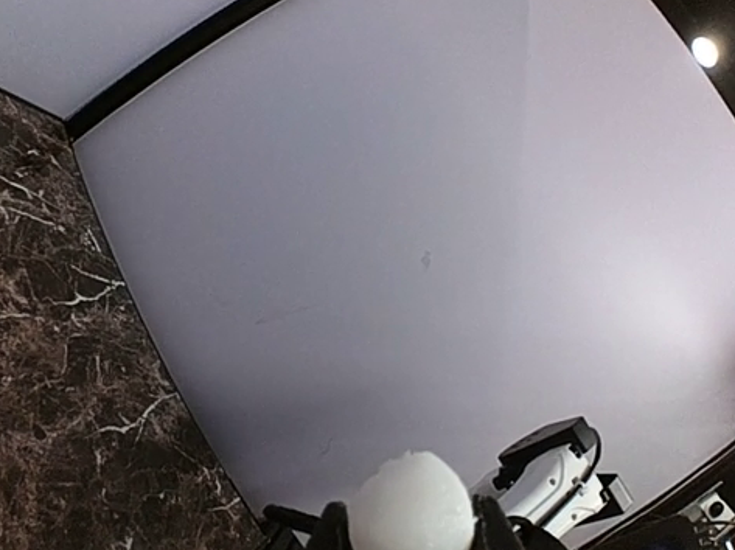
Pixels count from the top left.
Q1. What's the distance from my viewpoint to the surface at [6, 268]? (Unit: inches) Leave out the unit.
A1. 19.0

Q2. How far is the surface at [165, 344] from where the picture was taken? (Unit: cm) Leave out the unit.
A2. 78.7

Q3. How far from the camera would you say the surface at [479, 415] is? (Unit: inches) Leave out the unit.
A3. 28.6

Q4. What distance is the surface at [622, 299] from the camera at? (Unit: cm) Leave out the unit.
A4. 70.6

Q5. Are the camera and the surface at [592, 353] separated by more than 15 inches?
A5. Yep

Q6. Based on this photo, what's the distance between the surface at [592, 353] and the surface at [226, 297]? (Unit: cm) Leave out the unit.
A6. 54.2

